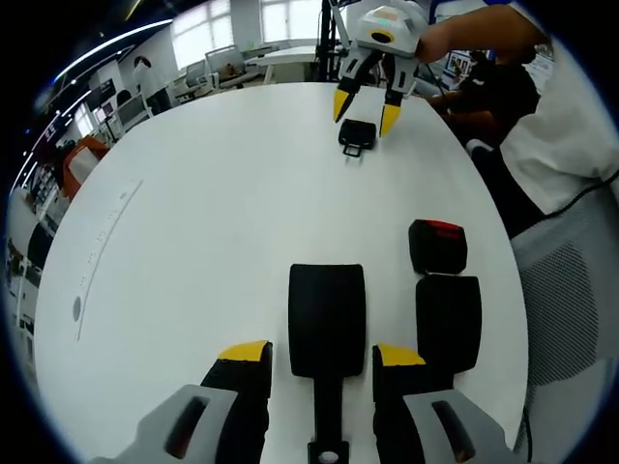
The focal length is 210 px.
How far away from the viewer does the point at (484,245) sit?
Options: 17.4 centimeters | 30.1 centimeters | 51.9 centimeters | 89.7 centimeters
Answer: 17.4 centimeters
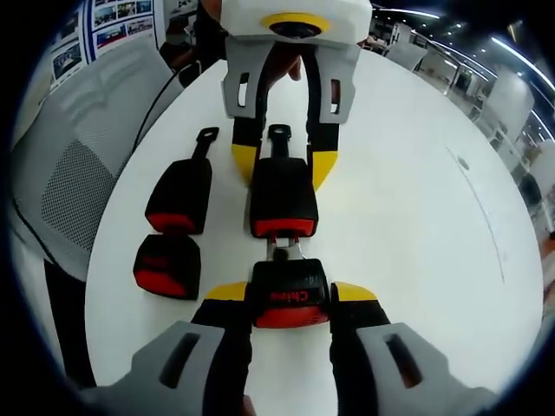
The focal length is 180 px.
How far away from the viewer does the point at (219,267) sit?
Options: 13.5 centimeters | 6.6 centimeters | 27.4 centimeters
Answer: 13.5 centimeters
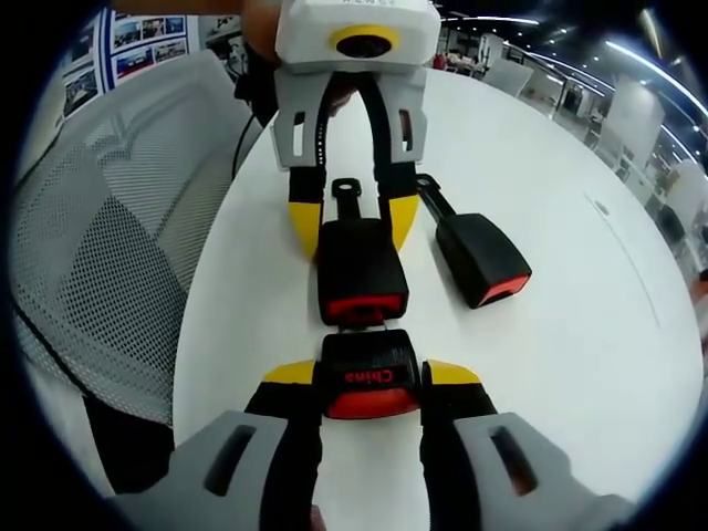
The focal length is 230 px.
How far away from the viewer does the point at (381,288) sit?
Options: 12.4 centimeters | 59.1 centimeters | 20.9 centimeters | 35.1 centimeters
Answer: 12.4 centimeters
